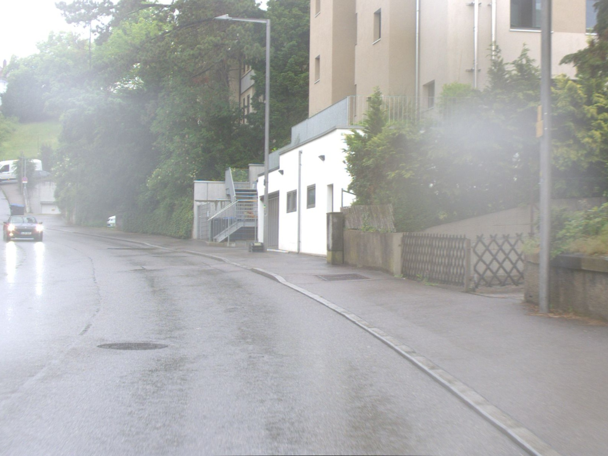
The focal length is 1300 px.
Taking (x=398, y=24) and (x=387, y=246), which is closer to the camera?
(x=387, y=246)

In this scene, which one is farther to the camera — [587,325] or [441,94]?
[441,94]

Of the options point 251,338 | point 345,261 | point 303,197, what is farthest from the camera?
point 303,197

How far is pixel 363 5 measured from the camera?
170 feet

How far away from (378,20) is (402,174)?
65.9 feet

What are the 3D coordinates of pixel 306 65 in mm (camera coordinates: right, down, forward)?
(94, -7922, 63827)

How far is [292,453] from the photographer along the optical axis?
833 centimetres

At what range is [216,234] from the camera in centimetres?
6065

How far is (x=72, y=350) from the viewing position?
47.6ft

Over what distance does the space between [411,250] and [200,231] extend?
121 ft

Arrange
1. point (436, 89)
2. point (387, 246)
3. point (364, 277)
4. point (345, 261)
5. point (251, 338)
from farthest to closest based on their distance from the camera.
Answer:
point (436, 89), point (345, 261), point (387, 246), point (364, 277), point (251, 338)

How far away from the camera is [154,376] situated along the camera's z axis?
39.5ft

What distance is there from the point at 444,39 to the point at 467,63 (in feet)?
6.53

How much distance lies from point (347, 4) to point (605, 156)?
26790mm

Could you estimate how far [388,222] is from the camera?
2928 centimetres

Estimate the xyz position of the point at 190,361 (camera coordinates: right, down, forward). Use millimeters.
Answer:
(-1154, 1358, 13310)

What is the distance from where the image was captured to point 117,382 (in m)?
11.6

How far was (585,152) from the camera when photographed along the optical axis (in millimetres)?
26180

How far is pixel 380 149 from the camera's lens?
30.3 m

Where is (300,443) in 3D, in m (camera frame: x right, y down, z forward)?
(-0.02, 1.43, 8.69)

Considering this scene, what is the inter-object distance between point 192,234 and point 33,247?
305 inches

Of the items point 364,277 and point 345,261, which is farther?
point 345,261

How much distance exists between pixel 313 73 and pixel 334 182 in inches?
991
